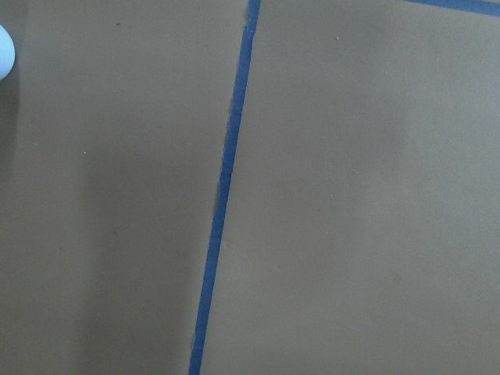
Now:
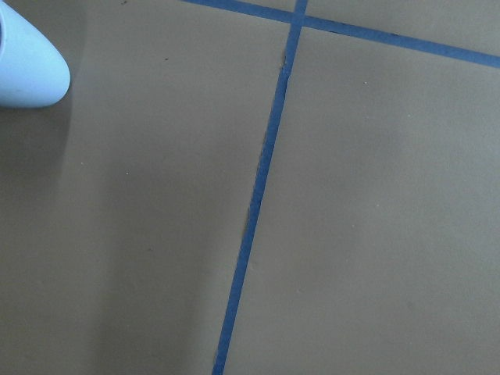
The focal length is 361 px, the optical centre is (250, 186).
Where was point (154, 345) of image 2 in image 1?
[127, 333]
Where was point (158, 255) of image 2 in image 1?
[124, 238]
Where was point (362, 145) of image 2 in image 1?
[337, 108]
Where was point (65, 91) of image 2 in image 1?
[10, 66]
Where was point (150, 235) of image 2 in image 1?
[114, 218]
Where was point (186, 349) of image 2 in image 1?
[161, 335]
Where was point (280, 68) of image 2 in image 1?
[244, 27]
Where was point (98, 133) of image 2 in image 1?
[49, 111]
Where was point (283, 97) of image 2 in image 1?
[248, 59]
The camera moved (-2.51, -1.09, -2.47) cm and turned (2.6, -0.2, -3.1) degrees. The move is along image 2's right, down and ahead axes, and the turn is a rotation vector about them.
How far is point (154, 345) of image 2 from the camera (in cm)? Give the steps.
In image 1: (127, 333)
Lens distortion: small
Without the rotation = (127, 333) rotated by (-2.6, 0.2, 3.1) degrees = (118, 345)
Parallax in x = 118 - 154 = -36 px
Pixels from centre = 118 - 250 = -132 px
Depth = (focal length * move right - pixels from centre * move ahead) / parallax = (361 * (-2.51) - (-132) * (-2.47)) / (-36) = (-906.11 - 326.04) / (-36) = -1232.15 / (-36) = 34.2 cm
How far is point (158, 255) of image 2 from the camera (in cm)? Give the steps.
In image 1: (124, 238)
Lens distortion: small
Without the rotation = (124, 238) rotated by (-2.6, 0.2, 3.1) degrees = (121, 248)
Parallax in x = 121 - 158 = -37 px
Pixels from centre = 121 - 250 = -129 px
Depth = (focal length * move right - pixels from centre * move ahead) / parallax = (361 * (-2.51) - (-129) * (-2.47)) / (-37) = (-906.11 - 318.63) / (-37) = -1224.74 / (-37) = 33.1 cm
